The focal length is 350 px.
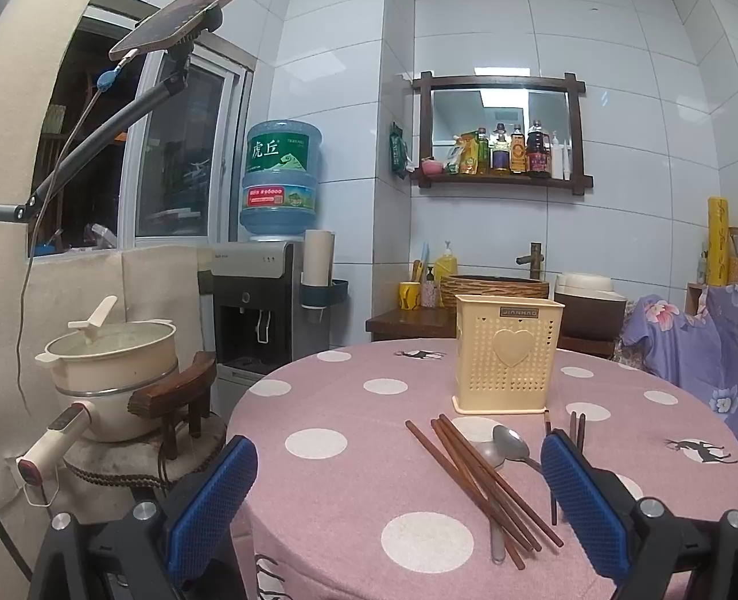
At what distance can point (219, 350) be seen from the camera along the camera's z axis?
1.145 meters

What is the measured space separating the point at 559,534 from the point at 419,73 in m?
1.790

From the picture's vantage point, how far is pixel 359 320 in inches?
48.85

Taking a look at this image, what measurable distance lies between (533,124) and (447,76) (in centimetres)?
47.8

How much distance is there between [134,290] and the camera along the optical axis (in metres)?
0.853

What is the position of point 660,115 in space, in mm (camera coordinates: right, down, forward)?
(1268, -892, 1004)

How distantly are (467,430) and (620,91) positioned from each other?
1648 millimetres

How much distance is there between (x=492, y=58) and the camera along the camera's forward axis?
1295 mm

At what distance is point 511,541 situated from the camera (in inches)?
7.95

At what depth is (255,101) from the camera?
1237 mm

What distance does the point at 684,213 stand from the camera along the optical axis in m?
1.028

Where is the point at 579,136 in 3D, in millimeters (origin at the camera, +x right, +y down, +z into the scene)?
(858, -714, 1170)

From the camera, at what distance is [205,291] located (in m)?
1.120

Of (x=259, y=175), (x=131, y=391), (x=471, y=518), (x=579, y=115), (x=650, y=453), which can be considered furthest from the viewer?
(x=579, y=115)

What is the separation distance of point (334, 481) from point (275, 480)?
0.189 feet

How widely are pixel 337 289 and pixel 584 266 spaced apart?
100.7 cm

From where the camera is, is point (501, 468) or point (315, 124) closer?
point (501, 468)

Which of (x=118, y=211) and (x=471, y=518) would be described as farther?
(x=118, y=211)

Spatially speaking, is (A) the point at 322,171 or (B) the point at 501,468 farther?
(A) the point at 322,171

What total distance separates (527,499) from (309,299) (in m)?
0.874

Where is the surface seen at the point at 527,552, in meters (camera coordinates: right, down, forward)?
(0.114, 0.185, 0.190)

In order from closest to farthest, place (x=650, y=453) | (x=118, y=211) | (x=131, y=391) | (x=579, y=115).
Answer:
(x=650, y=453) < (x=131, y=391) < (x=118, y=211) < (x=579, y=115)

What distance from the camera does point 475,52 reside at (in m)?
1.320
